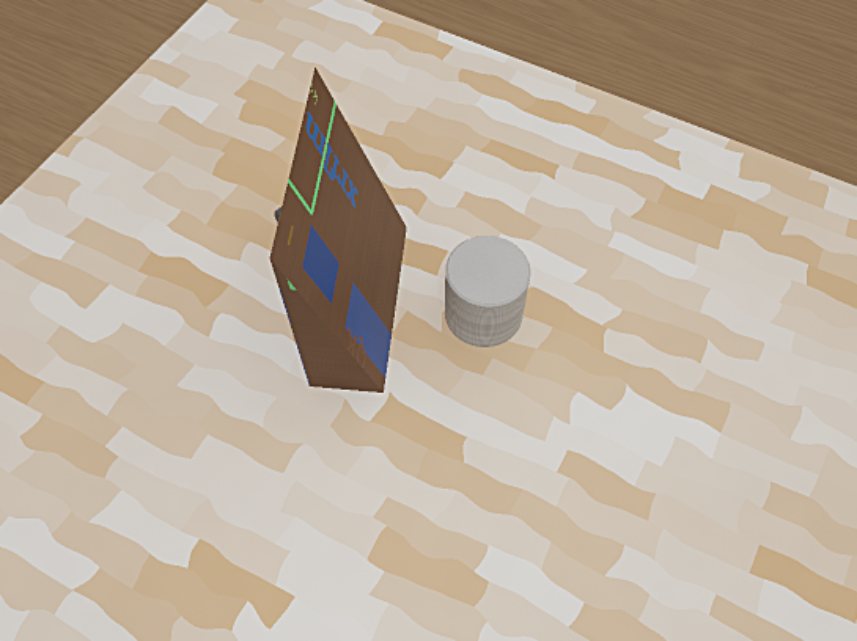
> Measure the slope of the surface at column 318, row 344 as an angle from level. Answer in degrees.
90 deg
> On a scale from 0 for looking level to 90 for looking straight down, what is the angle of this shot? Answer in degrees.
60 deg
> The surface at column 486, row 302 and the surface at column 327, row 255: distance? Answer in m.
0.061 meters
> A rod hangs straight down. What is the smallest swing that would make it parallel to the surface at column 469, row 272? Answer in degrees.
90 deg
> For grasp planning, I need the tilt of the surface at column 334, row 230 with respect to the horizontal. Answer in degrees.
72 deg
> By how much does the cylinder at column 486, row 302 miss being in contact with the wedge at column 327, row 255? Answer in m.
0.020 meters
